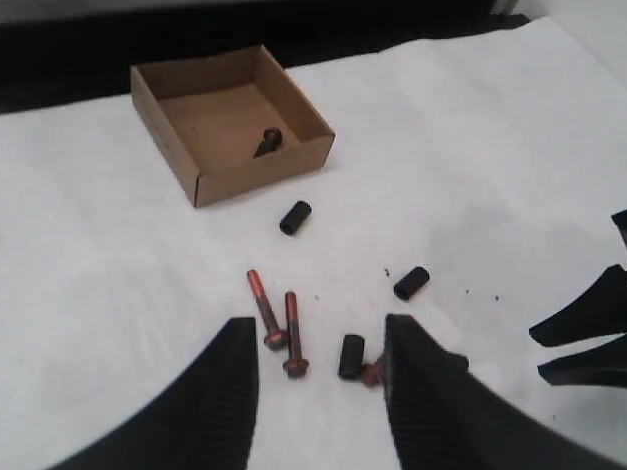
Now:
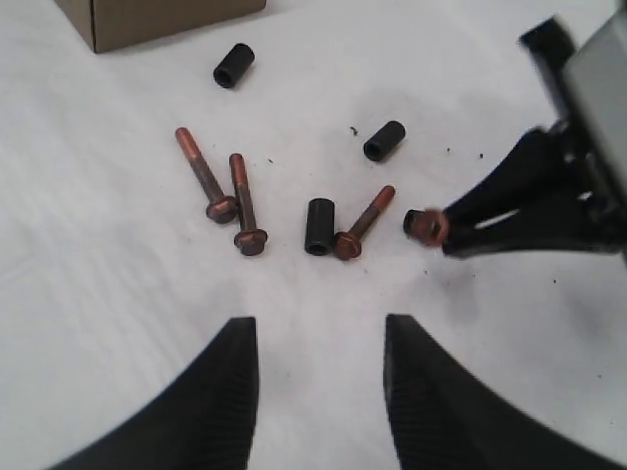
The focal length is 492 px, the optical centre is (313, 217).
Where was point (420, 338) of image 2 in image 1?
on the gripper
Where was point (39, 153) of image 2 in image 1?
[151, 289]
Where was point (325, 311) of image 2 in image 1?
[350, 431]
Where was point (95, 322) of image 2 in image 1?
hidden
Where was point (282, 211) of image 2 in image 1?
[322, 341]
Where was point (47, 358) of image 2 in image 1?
hidden
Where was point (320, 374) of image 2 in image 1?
out of view
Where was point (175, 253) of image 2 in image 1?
hidden
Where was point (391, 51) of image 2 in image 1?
[425, 199]
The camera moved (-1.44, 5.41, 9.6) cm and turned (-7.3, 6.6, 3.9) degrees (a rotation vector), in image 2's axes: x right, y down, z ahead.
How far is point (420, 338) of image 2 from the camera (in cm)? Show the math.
Same point in image 1: it moves with the camera, so can't triangulate
Estimated depth: about 10.1 cm
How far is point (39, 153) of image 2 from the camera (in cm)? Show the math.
Same point in image 1: (151, 289)
Lens distortion: small
Without the rotation = (151, 289) rotated by (7.3, -6.6, -3.9) degrees = (91, 241)
Parallax in y = 241 - 153 = 88 px
Pixels from centre = 241 - 217 = 24 px
Depth = (focal length * move down - pixels from centre * move ahead) / parallax = (492 * 5.41 - 24 * 9.6) / 88 = (2661.72 - 230.4) / 88 = 2431.32 / 88 = 27.6 cm
